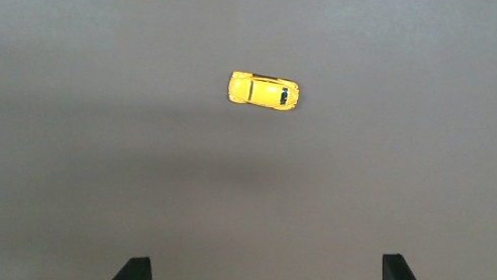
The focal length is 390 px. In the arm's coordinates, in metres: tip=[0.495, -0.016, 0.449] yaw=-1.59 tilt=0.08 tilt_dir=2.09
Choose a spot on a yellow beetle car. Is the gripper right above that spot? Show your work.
Yellow beetle car: pixel (277, 94)
Spot straight below the gripper: (304, 111)
Offset right in the picture ≈ -0.039 m
Offset up in the picture ≈ 0.030 m
Picture right, in the arm's axes = (cos(yaw), sin(yaw)) = (cos(-1.59), sin(-1.59)) = (-0.019, -1.000)
Picture up, in the arm's axes = (-sin(yaw), cos(yaw)) = (1.000, -0.019)
Move = offset right × picture right + offset up × picture up = -0.039 × (-0.019, -1.000) + 0.030 × (1.000, -0.019) = (0.031, 0.038) m
Goal = tip + move = (0.495, -0.016) + (0.031, 0.038) = (0.526, 0.022) m
Length of the move = √(0.031² + 0.038²) = 0.049 m
Lined up (within 0.02 m)? 0.049 ≥ 0.02, so no
